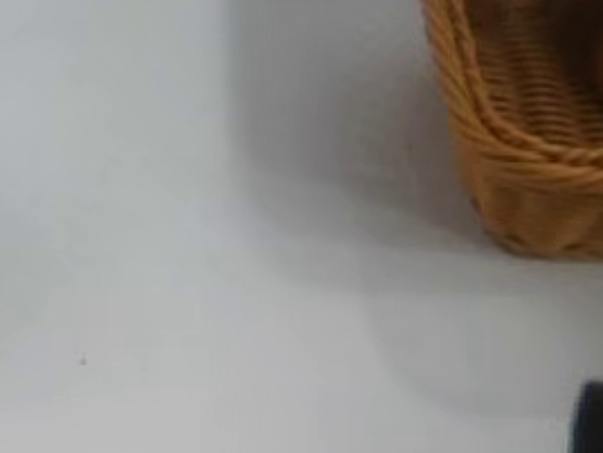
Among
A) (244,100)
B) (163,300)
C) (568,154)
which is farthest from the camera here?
(244,100)

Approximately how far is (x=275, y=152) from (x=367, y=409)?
0.416ft

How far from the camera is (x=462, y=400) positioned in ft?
1.405

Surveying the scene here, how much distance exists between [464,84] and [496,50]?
0.113m

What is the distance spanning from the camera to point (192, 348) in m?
0.430

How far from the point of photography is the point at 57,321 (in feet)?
1.412

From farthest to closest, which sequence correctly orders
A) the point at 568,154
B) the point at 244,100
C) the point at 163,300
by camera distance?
the point at 244,100 > the point at 163,300 > the point at 568,154

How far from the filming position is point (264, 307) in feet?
1.457

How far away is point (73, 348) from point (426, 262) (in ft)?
0.470

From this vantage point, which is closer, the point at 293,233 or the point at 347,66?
the point at 293,233

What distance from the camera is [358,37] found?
0.546 m

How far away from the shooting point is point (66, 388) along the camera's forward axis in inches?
16.26

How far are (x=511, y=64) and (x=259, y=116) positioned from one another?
4.35 inches

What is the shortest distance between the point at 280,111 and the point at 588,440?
0.398m

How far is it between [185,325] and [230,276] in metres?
0.030

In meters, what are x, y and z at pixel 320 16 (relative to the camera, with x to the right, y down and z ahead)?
(0.009, -0.099, 0.552)

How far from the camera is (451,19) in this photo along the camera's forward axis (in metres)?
0.431

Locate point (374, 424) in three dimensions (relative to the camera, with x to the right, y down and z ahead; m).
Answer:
(0.026, 0.071, 0.418)

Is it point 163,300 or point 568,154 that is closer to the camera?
point 568,154

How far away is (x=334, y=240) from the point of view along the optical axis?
468 mm

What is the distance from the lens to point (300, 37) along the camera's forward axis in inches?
21.36

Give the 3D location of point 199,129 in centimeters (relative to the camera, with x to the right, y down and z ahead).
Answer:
(-4.4, -4.2, 49.9)

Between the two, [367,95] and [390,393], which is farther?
[367,95]
